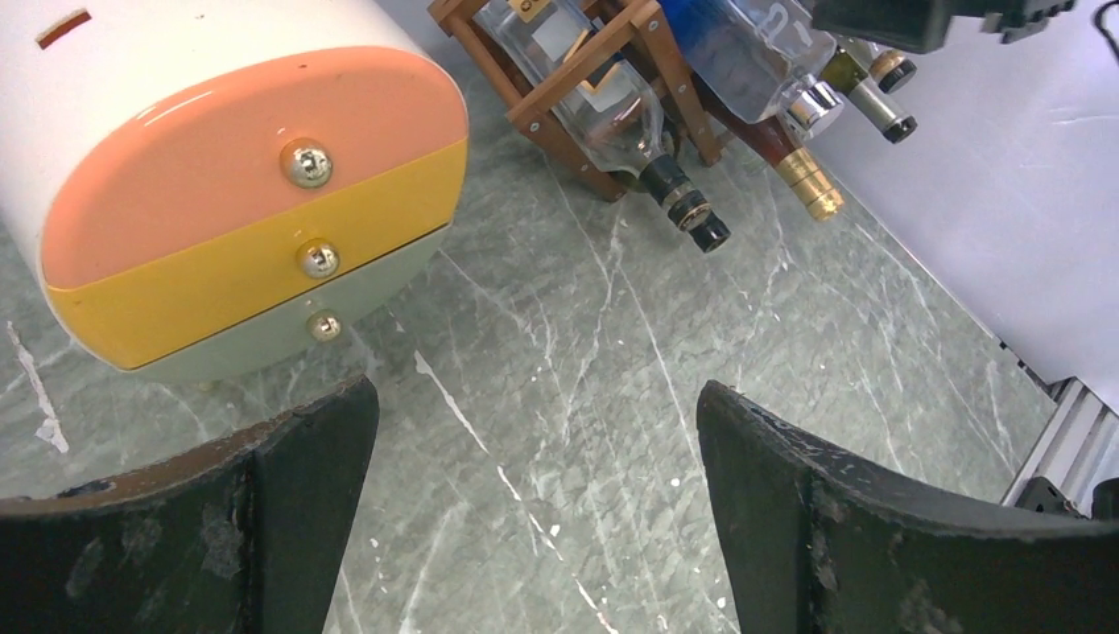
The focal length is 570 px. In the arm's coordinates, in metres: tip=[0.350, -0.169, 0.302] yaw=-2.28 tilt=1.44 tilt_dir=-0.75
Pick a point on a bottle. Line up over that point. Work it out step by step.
Bottle: pixel (611, 112)
Where the gripper would land: (426, 557)
Offset right in the picture ≈ 0.080 m
Offset up in the picture ≈ 0.282 m
Picture right, in the arm's axes = (cos(yaw), sin(yaw)) = (cos(-2.28), sin(-2.28)) = (-0.651, -0.759)
Picture up, in the arm's axes = (-sin(yaw), cos(yaw)) = (0.759, -0.651)
Move = offset right * picture right + offset up * picture up = 0.080 * (-0.651, -0.759) + 0.282 * (0.759, -0.651) = (0.162, -0.244) m
Target = tip + move = (0.350, -0.169) + (0.162, -0.244) = (0.512, -0.413) m
Distance to move = sqrt(0.162^2 + (-0.244)^2) = 0.293 m
Lined up before the move (within 0.02 m)? 0.293 >= 0.02, so no
